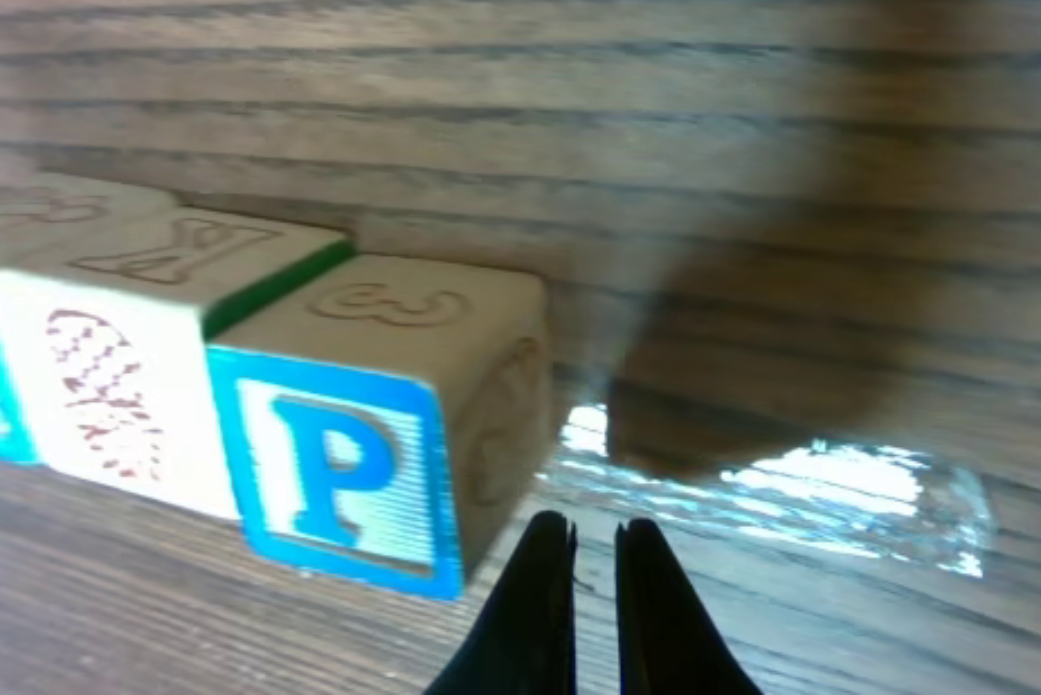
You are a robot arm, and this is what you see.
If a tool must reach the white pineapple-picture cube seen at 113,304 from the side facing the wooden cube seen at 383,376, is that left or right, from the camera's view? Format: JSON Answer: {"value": "right"}
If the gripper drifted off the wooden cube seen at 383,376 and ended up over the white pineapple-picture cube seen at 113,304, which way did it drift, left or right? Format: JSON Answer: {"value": "left"}
